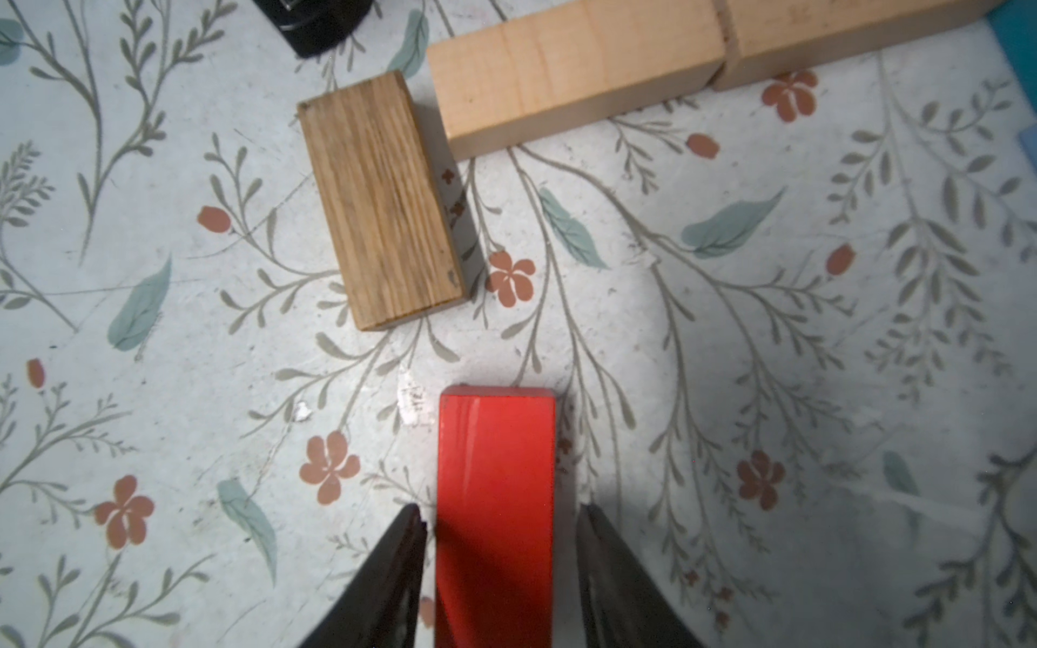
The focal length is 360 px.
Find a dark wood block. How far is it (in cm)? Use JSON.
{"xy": [382, 202], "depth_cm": 9.6}
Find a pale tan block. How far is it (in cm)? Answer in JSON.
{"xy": [571, 73], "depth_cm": 9.6}
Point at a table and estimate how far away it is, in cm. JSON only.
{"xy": [729, 365], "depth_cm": 10.6}
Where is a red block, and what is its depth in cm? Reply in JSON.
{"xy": [494, 477], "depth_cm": 8.7}
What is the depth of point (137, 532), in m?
0.109
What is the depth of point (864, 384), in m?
0.104
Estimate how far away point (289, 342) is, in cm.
11.0
